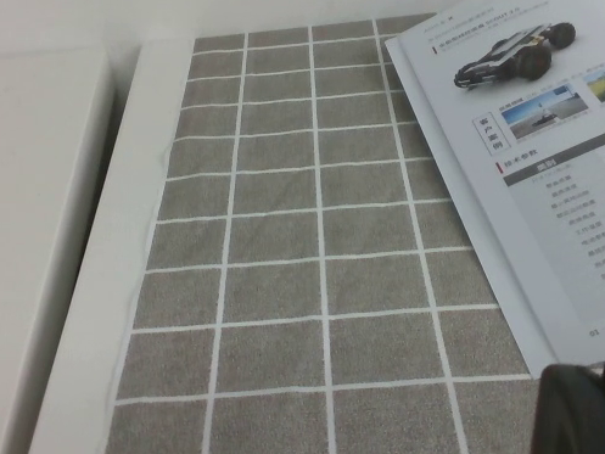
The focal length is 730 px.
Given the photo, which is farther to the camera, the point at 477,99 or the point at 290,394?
the point at 477,99

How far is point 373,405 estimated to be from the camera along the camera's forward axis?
277 mm

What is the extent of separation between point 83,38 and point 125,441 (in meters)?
0.362

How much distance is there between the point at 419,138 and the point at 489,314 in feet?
0.466

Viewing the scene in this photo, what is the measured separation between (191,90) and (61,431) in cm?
26.7

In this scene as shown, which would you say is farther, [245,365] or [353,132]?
[353,132]

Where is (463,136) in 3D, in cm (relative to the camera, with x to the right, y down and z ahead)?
(8.8, -4.9, 40.2)

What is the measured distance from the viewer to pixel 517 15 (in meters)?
0.446

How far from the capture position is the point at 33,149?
1.472 feet

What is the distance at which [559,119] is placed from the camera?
0.377 meters

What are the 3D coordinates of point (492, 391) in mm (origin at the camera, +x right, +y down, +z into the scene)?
(72, 62, 278)

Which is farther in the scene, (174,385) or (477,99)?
(477,99)

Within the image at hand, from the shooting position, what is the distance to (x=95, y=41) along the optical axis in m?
0.550

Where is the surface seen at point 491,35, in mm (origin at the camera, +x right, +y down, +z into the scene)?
(113, -115, 445)

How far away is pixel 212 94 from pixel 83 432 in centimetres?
26.1

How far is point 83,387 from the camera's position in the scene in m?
0.299

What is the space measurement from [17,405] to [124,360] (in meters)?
0.045

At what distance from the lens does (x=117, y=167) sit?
42.5 centimetres

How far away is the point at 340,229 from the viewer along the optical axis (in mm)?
361

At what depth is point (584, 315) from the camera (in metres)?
0.298

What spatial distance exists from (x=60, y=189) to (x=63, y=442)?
0.569 feet
